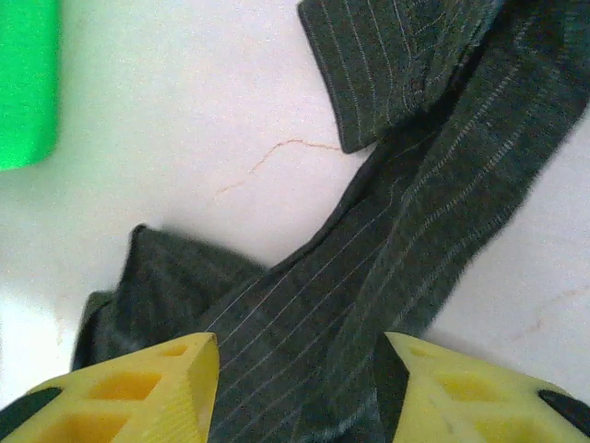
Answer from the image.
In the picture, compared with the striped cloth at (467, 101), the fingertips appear lower.
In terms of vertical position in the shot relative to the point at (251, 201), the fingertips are further down.
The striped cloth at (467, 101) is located 114 mm from the end effector's fingertips.
